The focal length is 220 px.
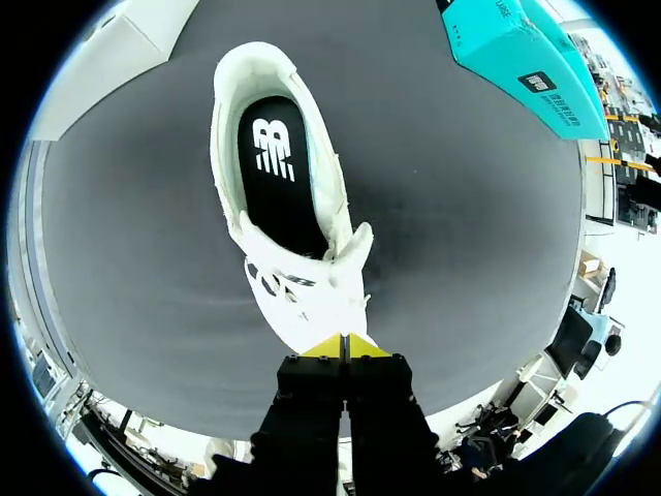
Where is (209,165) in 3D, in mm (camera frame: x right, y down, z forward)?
(-141, -91, 178)

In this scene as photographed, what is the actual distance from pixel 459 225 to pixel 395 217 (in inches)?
3.78

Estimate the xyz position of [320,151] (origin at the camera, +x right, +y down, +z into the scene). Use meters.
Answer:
(-0.016, -0.067, 0.129)

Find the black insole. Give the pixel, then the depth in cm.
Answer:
(276, 165), 16.1 cm

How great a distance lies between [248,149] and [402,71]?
0.672 feet

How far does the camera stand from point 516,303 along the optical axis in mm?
337

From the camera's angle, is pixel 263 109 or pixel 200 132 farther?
pixel 200 132

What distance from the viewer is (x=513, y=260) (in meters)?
0.301

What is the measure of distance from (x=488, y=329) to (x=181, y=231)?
1.637 feet

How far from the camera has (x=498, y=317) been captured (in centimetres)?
32.9

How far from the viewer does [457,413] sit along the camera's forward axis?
1.866 metres

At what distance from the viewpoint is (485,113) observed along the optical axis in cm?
22.2

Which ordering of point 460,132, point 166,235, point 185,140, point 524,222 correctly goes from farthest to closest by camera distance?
point 524,222 > point 460,132 > point 166,235 > point 185,140

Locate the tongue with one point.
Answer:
[351, 243]

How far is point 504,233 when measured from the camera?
280 mm

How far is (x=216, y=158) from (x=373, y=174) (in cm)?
15.5

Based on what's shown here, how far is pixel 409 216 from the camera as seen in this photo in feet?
0.779

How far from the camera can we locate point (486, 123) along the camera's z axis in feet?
0.742

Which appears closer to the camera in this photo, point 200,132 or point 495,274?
point 200,132
